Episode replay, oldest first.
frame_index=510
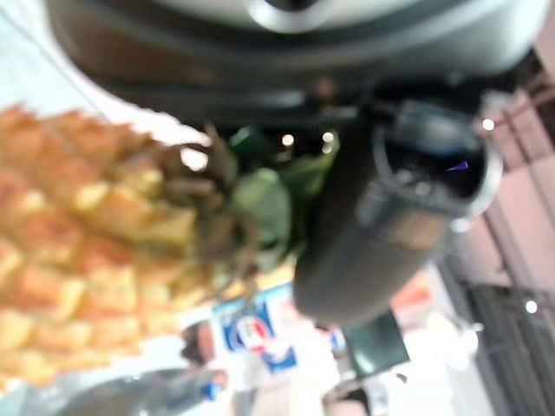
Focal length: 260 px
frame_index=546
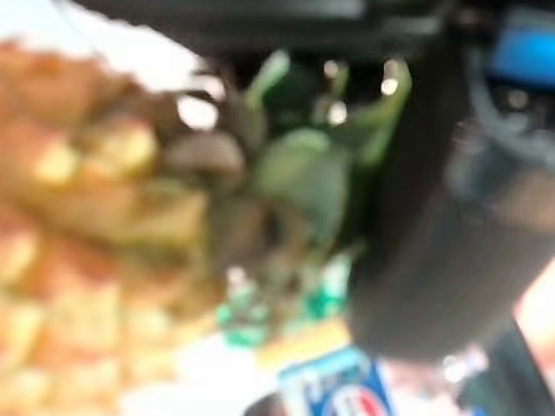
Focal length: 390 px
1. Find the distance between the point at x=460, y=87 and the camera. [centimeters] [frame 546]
Roughly 5.0 centimetres.
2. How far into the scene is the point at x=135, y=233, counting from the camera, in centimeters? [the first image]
Roughly 8.3 centimetres.
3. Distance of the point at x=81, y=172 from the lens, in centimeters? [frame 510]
Roughly 8.1 centimetres.
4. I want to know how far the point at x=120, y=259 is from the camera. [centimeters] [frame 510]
Roughly 8.1 centimetres.
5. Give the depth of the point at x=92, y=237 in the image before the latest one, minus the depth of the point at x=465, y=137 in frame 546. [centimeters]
3.4 centimetres.
